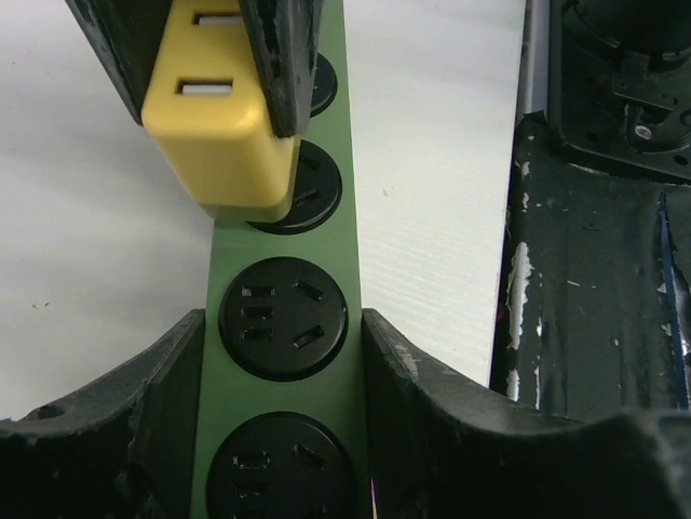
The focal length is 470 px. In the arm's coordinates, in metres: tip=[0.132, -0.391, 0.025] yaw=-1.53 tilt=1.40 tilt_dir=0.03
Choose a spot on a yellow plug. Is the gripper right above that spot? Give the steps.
Yellow plug: at (205, 119)
Where the gripper would land: (285, 319)
Error right in the image ≈ -0.019 m
Error up in the image ≈ 0.011 m
Image right, in the arm's axes = (cos(yaw), sin(yaw)) = (cos(-1.53), sin(-1.53)) = (0.041, -0.999)
Image up, in the arm's axes = (-sin(yaw), cos(yaw)) = (0.999, 0.041)
Move = error right × image right + error up × image up = -0.019 × (0.041, -0.999) + 0.011 × (0.999, 0.041) = (0.010, 0.019) m
Target = tip + move = (0.132, -0.391) + (0.010, 0.019) = (0.142, -0.372) m
Length of the move = √(0.010² + 0.019²) = 0.021 m
Lined up (within 0.02 m)? 0.021 ≥ 0.02, so no
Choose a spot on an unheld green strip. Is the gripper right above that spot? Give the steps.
Unheld green strip: at (241, 397)
Where the gripper would land: (285, 319)
Error right in the image ≈ -0.012 m
Error up in the image ≈ -0.027 m
Image right, in the arm's axes = (cos(yaw), sin(yaw)) = (cos(-1.53), sin(-1.53)) = (0.041, -0.999)
Image up, in the arm's axes = (-sin(yaw), cos(yaw)) = (0.999, 0.041)
Move = error right × image right + error up × image up = -0.012 × (0.041, -0.999) + (-0.027) × (0.999, 0.041) = (-0.027, 0.011) m
Target = tip + move = (0.132, -0.391) + (-0.027, 0.011) = (0.105, -0.380) m
Length of the move = √((-0.027)² + 0.011²) = 0.029 m
Lined up (within 0.02 m)? 0.029 ≥ 0.02, so no
